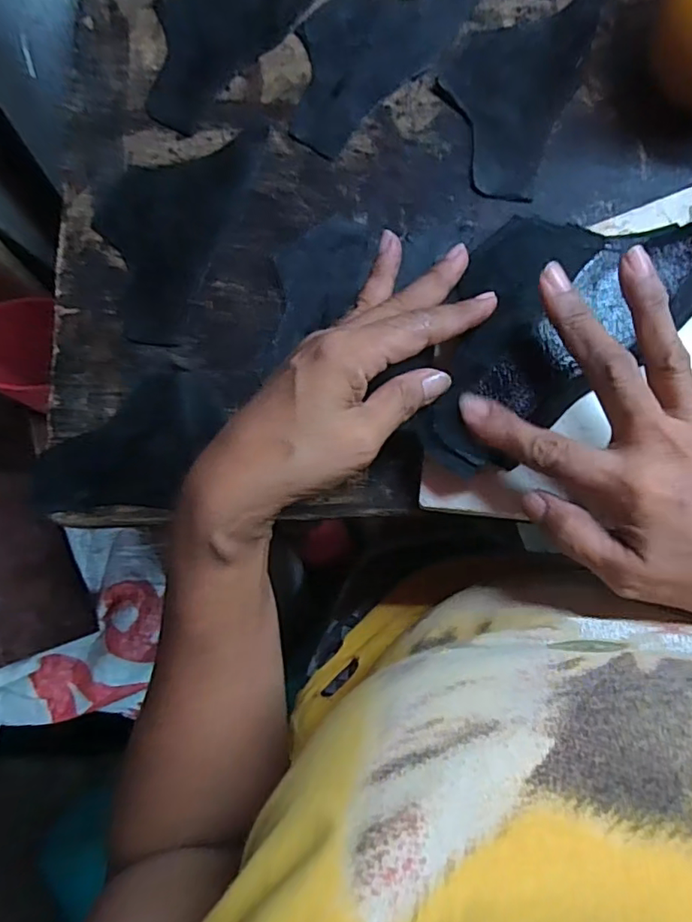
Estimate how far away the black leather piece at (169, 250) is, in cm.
34.7
